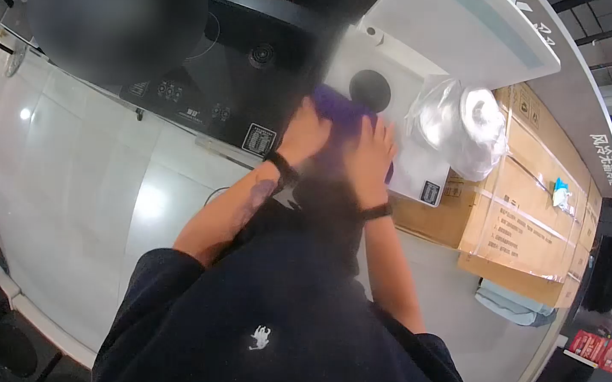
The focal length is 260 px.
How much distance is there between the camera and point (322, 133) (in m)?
0.474

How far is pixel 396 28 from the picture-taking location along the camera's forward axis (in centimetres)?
44.6

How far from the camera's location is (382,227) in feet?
1.433

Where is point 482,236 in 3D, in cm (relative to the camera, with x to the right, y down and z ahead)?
(49.2, 14.1, 61.2)

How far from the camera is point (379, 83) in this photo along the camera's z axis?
1.830 feet

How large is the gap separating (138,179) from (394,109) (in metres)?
1.374

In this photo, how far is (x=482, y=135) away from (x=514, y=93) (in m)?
0.462

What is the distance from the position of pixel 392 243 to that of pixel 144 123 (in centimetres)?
137.5

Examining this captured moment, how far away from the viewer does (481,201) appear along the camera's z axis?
0.597 m

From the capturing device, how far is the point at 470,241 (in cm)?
60.6

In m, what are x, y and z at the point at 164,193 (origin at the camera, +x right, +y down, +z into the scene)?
(-0.805, 0.029, 1.333)

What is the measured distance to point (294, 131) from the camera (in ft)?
1.581

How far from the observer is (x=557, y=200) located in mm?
650

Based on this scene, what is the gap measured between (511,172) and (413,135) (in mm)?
378

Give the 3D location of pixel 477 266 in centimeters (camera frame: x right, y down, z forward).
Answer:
(127.9, 61.5, 162.6)

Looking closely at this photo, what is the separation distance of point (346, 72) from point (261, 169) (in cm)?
29.5

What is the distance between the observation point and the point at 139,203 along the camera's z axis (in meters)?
1.310
